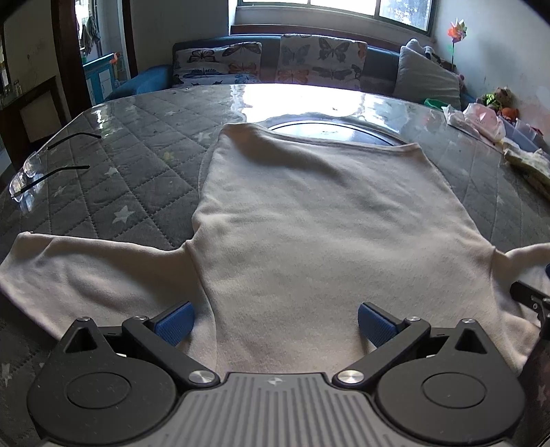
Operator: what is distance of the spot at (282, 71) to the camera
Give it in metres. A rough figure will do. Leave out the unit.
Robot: 1.47
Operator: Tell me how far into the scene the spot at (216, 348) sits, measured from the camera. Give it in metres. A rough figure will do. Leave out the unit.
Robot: 0.14
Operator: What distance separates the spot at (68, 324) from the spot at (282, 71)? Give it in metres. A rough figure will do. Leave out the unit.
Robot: 1.82
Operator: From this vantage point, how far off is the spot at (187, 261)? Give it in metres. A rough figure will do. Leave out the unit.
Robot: 0.16
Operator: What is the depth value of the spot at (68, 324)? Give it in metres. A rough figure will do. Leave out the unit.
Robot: 0.13
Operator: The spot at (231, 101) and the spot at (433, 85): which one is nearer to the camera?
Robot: spot at (231, 101)
